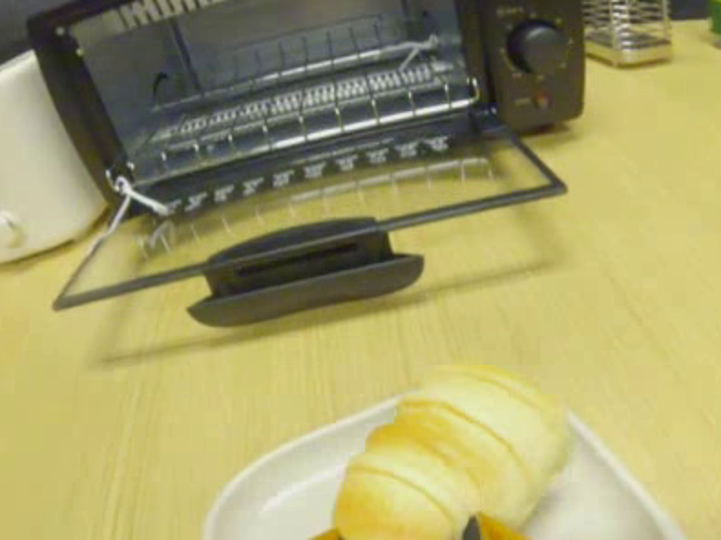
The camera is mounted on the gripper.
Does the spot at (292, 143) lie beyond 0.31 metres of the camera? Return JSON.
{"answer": true}
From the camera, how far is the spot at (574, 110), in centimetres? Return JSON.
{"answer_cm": 37.1}
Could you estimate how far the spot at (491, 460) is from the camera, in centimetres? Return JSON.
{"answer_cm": 14.3}
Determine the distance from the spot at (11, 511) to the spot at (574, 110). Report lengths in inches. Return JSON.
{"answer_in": 16.8}
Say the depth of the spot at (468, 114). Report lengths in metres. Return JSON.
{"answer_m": 0.378}
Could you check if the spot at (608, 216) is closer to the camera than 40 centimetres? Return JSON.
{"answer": true}
